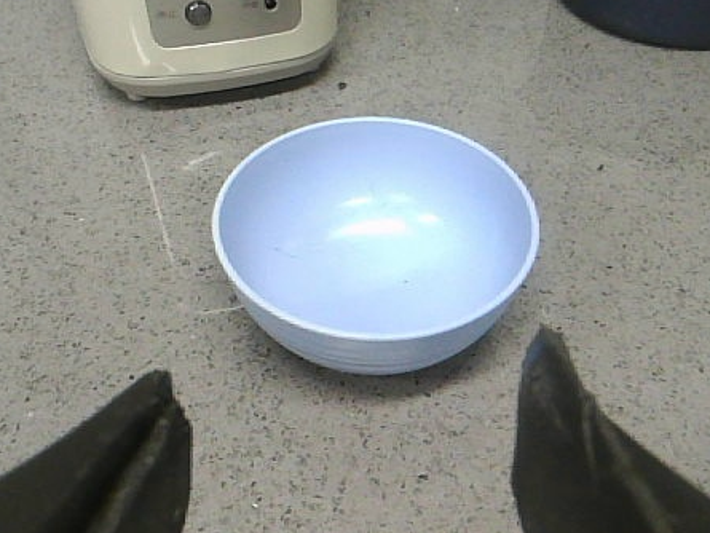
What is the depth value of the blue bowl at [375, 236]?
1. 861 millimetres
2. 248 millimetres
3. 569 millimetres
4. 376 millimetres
4
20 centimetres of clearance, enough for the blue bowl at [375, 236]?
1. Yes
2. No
1
